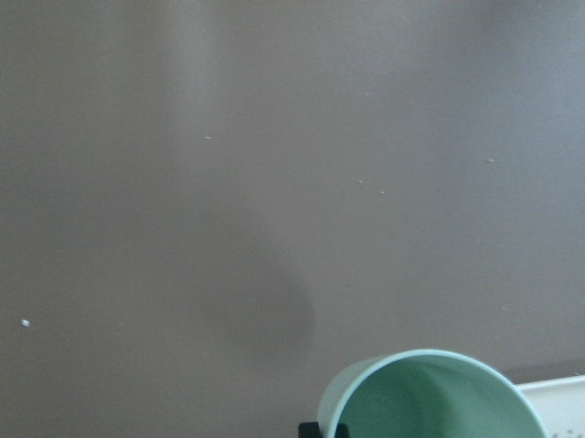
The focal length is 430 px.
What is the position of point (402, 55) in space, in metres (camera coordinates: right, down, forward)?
(0.081, -0.123, 0.314)

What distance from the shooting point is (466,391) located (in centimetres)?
21.0

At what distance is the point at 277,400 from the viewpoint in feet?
0.883

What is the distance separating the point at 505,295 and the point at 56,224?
0.996ft

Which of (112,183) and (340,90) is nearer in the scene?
(112,183)

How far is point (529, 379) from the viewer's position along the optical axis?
291 mm

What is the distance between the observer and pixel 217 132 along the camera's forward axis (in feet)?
0.946

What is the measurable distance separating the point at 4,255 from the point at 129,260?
7.5 cm

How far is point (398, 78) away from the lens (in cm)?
31.1

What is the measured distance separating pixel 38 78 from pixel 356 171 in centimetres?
22.1

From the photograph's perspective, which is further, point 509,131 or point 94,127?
point 509,131

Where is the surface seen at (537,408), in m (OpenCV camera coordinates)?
(0.167, 0.127, 0.288)

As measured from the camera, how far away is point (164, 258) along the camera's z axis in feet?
0.895

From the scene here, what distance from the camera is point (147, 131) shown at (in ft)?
0.928

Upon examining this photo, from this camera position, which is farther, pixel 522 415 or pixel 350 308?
pixel 350 308

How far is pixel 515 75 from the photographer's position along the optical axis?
1.061ft

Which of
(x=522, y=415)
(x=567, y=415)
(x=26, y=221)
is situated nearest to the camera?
(x=522, y=415)

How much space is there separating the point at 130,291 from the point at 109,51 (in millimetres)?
162

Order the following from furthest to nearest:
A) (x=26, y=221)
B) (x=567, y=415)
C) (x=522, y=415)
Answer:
(x=567, y=415), (x=26, y=221), (x=522, y=415)

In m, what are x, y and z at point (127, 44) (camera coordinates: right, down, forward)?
(-0.113, -0.121, 0.290)

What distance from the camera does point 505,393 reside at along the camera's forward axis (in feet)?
0.682

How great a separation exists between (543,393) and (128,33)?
376 millimetres

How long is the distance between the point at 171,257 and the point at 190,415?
3.87 inches
